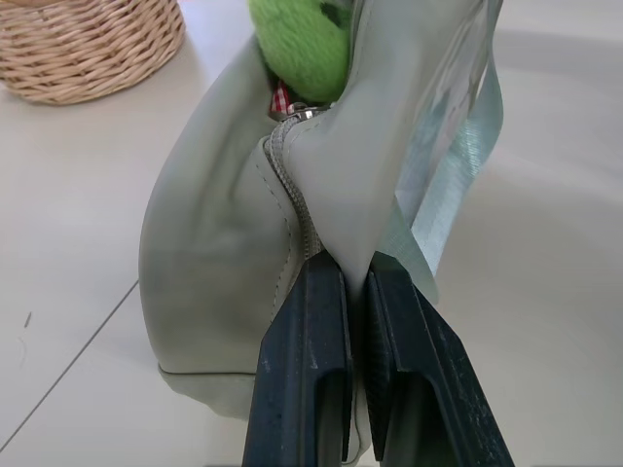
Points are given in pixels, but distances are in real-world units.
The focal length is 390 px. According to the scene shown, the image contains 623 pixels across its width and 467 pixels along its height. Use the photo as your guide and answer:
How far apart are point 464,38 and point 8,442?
28.0 centimetres

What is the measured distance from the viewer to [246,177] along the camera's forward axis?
0.346 feet

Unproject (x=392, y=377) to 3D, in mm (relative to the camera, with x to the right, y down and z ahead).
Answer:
(13, 23, 62)

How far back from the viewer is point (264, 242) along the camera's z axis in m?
0.105

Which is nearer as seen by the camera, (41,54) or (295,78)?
(295,78)

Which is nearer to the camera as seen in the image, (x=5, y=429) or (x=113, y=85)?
(x=5, y=429)

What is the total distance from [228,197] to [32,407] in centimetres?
19.4

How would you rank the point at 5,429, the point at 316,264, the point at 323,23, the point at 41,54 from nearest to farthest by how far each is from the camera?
the point at 316,264 < the point at 323,23 < the point at 5,429 < the point at 41,54

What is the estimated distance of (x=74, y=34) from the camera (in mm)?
304

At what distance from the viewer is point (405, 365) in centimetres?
6.1

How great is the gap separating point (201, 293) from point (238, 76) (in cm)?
6.4

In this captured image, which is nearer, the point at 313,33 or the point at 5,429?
the point at 313,33

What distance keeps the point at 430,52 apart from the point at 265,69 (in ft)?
0.158

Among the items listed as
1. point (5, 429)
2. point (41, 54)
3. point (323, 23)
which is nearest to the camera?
point (323, 23)

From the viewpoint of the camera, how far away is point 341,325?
0.215 ft

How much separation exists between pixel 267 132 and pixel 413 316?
2.80 inches

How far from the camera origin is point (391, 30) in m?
0.090

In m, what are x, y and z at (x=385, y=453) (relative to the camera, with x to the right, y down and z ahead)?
(0.013, 0.039, 0.068)

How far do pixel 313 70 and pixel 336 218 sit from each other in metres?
0.051

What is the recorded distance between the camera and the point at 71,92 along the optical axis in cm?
33.8

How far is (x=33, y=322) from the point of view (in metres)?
0.233

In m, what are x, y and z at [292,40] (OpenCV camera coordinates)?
(-0.006, -0.056, 0.109)

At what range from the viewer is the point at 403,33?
0.090 meters
